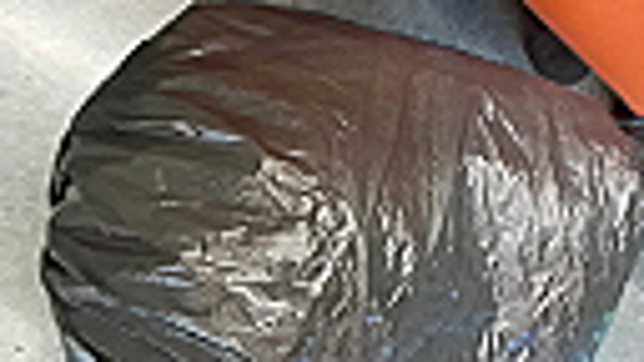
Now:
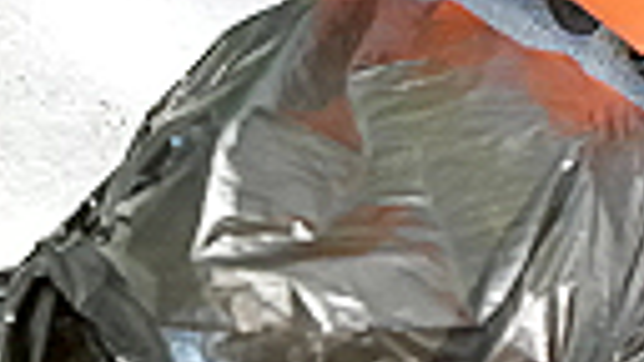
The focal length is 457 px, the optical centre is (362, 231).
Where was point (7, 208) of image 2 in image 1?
out of view
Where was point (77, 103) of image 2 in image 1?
out of view
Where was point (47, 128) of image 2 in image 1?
out of view
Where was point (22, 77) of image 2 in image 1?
out of view
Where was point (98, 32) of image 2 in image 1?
out of view
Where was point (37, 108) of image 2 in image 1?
out of view
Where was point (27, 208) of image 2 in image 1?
out of view
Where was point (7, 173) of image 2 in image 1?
out of view
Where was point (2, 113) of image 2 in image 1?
out of view
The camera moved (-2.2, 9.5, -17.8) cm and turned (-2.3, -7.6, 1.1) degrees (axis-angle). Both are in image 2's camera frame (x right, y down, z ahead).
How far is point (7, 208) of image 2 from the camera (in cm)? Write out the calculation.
In image 1: out of view, so can't triangulate
Estimated depth ≈ 45.8 cm
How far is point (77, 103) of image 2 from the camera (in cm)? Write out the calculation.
In image 1: out of view, so can't triangulate
Estimated depth ≈ 47.9 cm
